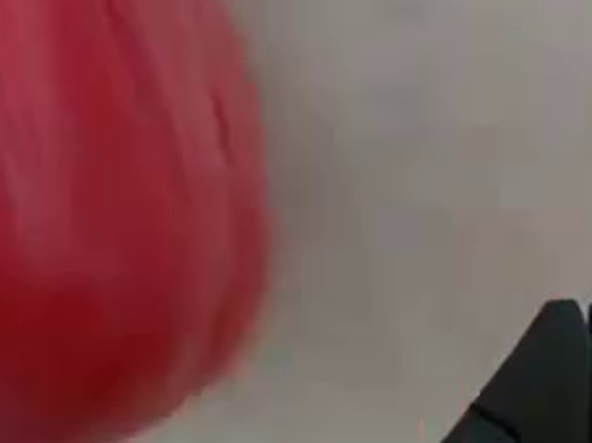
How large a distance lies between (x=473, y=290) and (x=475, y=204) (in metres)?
0.01

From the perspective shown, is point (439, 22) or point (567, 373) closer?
point (567, 373)

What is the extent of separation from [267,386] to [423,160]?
1.55 inches

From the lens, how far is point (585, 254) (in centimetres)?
12.0

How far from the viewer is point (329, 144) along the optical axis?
4.86 inches

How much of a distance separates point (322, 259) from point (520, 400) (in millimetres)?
53

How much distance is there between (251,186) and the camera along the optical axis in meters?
0.12

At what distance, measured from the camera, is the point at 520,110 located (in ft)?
0.39

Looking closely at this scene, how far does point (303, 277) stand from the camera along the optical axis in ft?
0.41

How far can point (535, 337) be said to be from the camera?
3.62 inches

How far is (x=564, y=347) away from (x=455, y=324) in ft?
0.12

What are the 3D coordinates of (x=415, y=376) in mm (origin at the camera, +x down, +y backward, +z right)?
(23, -124, 18)

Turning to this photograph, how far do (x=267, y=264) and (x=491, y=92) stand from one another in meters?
0.04

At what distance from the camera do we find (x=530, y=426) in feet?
0.23

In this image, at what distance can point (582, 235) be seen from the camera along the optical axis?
0.394 ft

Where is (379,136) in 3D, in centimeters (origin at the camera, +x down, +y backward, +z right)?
(-1.2, -12.3, 1.2)

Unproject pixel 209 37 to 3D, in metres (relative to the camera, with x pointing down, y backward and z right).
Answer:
(-0.025, -0.122, -0.011)

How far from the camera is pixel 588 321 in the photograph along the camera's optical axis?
0.10 meters

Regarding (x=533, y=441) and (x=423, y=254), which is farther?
(x=423, y=254)
